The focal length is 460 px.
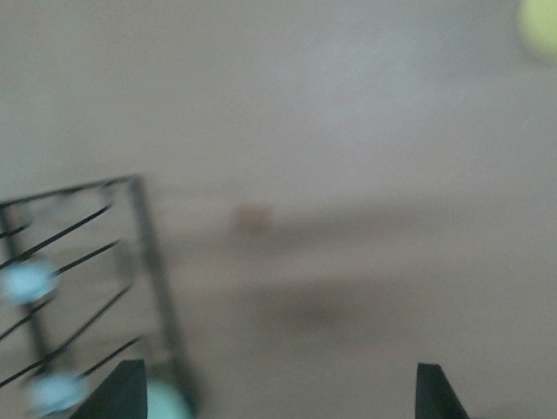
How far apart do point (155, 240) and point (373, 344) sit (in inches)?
8.22

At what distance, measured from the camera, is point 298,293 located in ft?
1.294

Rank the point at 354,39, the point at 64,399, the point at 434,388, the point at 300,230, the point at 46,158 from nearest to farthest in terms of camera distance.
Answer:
1. the point at 434,388
2. the point at 64,399
3. the point at 354,39
4. the point at 300,230
5. the point at 46,158

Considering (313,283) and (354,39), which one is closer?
(354,39)

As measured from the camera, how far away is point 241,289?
402mm

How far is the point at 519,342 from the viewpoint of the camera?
369 millimetres

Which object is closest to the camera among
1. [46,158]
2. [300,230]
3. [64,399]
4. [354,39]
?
[64,399]

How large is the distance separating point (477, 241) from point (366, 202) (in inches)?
3.76

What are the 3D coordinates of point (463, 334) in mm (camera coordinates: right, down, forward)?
(157, 105, 376)

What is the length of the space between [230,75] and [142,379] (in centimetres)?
27.6

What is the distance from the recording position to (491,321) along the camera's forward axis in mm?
370

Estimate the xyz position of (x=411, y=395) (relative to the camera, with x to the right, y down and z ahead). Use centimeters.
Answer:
(11.7, 16.3, 39.2)

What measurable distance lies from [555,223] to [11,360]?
0.498 meters

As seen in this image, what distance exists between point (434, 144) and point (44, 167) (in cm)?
33.2

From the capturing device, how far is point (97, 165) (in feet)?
1.330

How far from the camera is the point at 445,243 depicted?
368 mm

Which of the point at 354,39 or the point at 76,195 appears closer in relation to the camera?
the point at 354,39

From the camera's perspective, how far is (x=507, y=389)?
377 mm

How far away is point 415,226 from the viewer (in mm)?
369

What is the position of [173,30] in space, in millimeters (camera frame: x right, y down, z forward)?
(-84, -145, 377)

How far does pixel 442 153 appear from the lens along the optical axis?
357mm

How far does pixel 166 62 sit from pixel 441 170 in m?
0.240

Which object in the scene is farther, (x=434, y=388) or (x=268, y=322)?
(x=268, y=322)
